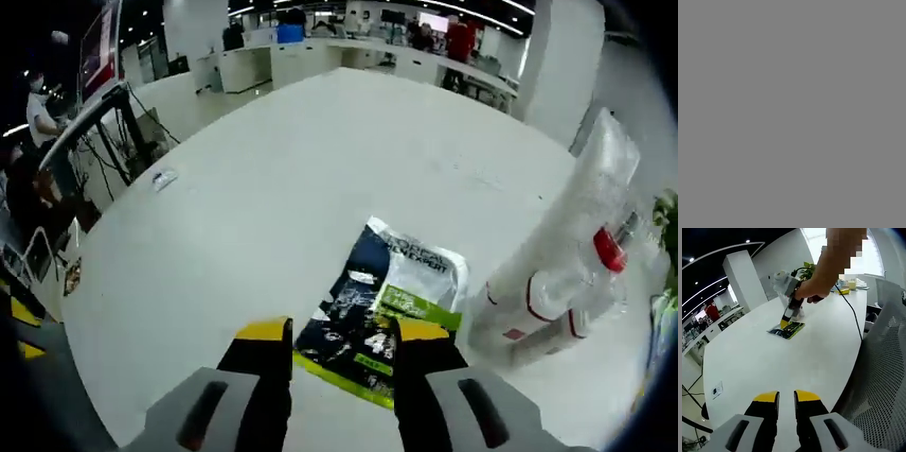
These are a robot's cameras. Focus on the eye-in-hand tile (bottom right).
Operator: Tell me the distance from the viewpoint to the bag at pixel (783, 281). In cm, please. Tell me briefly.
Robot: The bag at pixel (783, 281) sits 25.3 cm from the camera.
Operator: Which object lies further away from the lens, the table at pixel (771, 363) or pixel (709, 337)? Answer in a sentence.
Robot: In terms of distance to the camera, between the table at pixel (771, 363) and pixel (709, 337) the larger belongs to pixel (709, 337).
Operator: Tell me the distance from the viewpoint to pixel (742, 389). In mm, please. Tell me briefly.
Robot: The z-distance from the camera to pixel (742, 389) is 229 mm.
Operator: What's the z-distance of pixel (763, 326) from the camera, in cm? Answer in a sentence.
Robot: Relative to the camera, pixel (763, 326) sits at a depth of 55.2 cm.
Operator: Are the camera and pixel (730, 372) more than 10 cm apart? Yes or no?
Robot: yes
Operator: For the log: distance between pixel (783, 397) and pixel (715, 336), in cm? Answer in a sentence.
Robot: Taking depth into account, pixel (783, 397) and pixel (715, 336) are 235.0 cm apart.
